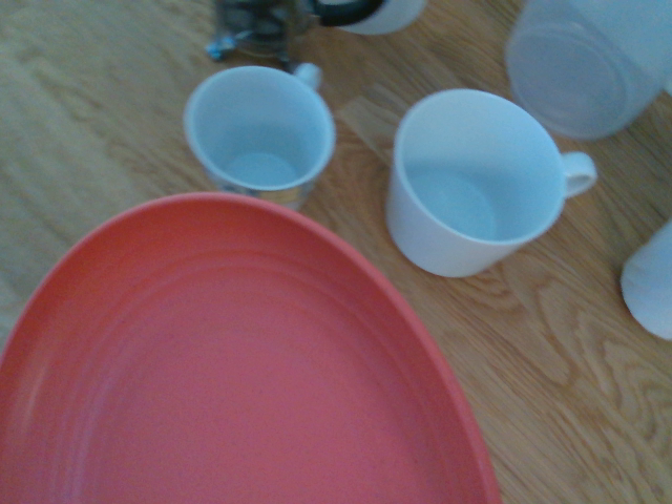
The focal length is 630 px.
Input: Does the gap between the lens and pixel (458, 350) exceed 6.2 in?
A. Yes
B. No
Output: A.
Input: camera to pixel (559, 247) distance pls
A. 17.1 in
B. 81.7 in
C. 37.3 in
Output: A.
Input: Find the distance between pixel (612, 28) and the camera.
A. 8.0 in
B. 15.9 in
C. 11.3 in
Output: B.
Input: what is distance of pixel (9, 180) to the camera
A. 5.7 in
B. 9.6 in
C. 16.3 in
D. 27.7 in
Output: C.
